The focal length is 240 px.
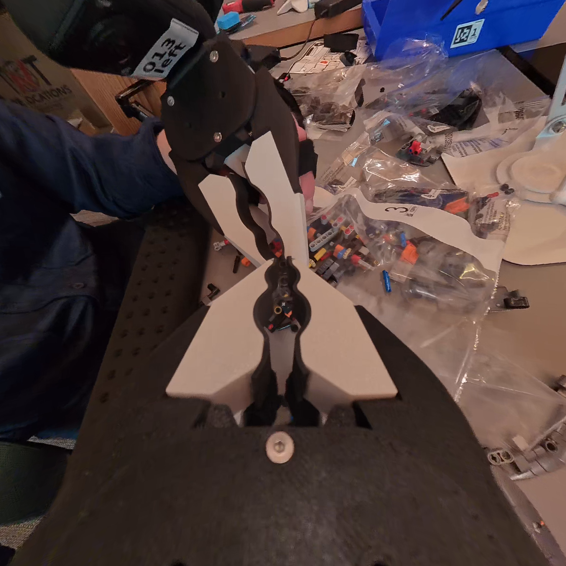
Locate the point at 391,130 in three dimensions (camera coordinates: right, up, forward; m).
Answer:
(0.132, 0.185, 0.287)

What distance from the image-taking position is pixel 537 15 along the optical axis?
1.268 ft

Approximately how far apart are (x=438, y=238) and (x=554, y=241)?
5.97 inches

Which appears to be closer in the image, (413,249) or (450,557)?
(450,557)

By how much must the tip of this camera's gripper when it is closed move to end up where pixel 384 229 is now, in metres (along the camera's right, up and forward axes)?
(0.111, 0.044, 0.108)

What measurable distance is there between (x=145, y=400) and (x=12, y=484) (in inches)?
18.43

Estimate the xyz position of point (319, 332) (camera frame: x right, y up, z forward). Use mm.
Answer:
(13, -17, 83)

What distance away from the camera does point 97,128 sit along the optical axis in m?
2.13

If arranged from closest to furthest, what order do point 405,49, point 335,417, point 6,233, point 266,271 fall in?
point 335,417 → point 266,271 → point 6,233 → point 405,49

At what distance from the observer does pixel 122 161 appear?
315mm

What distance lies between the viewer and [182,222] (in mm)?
327

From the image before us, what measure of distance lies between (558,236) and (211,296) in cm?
37.5

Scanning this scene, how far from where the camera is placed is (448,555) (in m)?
0.04

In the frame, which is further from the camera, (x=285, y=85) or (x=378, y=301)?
(x=285, y=85)

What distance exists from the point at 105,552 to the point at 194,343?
0.05m

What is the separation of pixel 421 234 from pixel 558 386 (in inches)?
6.51

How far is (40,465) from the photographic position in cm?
31.8

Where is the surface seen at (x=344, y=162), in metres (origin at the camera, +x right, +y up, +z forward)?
(0.077, 0.152, 0.300)

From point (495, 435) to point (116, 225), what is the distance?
634 millimetres

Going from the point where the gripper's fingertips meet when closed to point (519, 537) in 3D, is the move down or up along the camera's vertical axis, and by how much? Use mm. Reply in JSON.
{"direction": "down", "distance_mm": 59}

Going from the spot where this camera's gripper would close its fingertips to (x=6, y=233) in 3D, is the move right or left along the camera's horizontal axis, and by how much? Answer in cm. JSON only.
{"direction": "left", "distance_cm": 31.8}

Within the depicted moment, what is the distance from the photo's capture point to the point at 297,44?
60.1 cm

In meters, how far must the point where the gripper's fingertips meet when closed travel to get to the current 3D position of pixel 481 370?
0.20

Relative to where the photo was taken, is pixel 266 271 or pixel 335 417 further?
pixel 266 271

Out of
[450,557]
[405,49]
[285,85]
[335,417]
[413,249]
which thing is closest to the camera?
[450,557]

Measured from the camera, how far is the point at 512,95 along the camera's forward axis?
363mm

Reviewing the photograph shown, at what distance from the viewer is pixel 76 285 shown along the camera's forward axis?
30.6 cm
